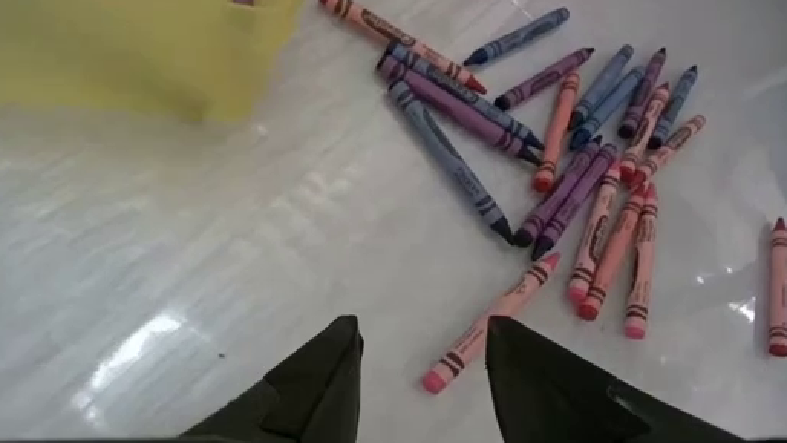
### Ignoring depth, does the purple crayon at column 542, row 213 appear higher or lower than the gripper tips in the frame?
Higher.

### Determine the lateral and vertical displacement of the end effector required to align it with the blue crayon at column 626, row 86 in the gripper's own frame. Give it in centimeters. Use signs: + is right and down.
13.7, -4.9

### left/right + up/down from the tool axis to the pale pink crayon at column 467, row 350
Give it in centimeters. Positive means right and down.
2.6, 4.9

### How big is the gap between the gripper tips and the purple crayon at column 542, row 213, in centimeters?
15.1

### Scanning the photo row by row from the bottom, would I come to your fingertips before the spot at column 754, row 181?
Yep.

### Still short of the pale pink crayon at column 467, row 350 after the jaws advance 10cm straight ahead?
Nope.

